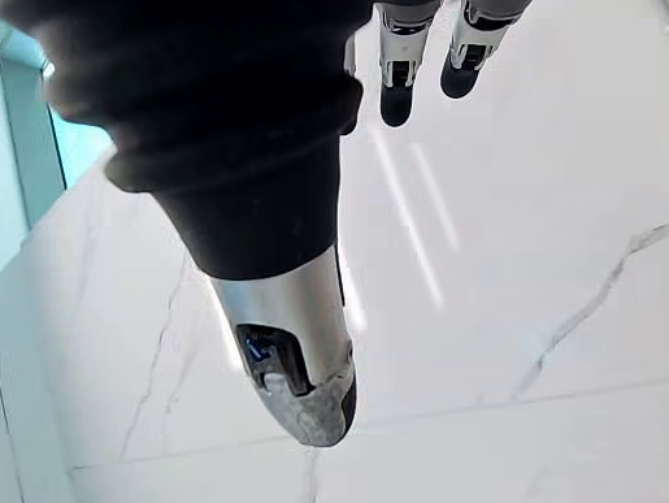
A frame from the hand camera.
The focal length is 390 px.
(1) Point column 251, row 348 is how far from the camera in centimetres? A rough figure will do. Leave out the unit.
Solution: 7
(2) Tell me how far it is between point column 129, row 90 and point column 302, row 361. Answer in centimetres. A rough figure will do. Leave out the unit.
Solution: 5
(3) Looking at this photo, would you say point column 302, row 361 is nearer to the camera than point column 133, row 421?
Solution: yes
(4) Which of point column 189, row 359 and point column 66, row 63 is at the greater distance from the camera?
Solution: point column 189, row 359
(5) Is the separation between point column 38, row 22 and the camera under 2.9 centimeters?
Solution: no
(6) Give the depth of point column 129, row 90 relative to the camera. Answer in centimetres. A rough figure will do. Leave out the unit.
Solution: 4
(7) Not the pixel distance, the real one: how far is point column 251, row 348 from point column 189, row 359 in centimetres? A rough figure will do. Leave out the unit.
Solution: 74
